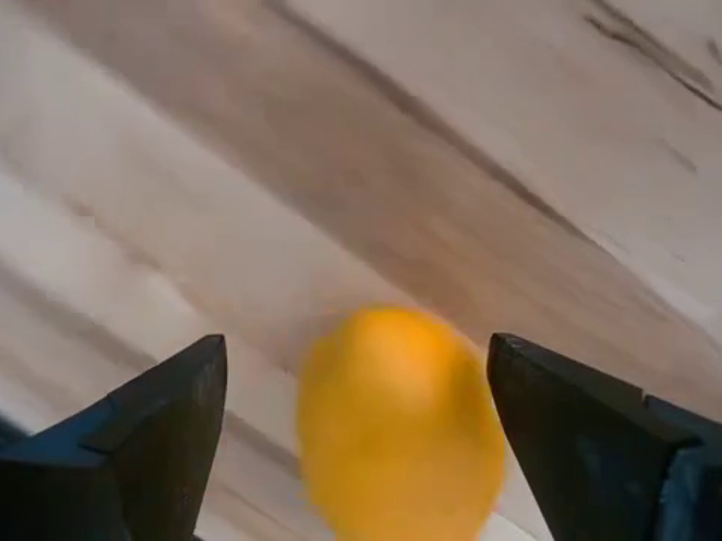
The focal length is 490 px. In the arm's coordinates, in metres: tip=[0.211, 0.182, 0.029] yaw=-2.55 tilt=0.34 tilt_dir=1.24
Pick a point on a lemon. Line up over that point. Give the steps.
Lemon: at (399, 424)
Going straight down, the gripper lands at: (393, 267)
Gap right in the picture ≈ 0.009 m
Gap up in the picture ≈ -0.024 m
Picture right, in the arm's axes = (cos(yaw), sin(yaw)) = (cos(-2.55), sin(-2.55)) = (-0.830, -0.558)
Picture up, in the arm's axes = (-sin(yaw), cos(yaw)) = (0.558, -0.830)
Move = gap right · picture right + gap up · picture up = 0.009 · (-0.830, -0.558) + (-0.024) · (0.558, -0.830) = (-0.021, 0.015) m
Goal = tip + move = (0.211, 0.182) + (-0.021, 0.015) = (0.190, 0.197) m
Length of the move = √((-0.021)² + 0.015²) = 0.026 m
Lined up already (within 0.02 m)? 0.026 ≥ 0.02, so no
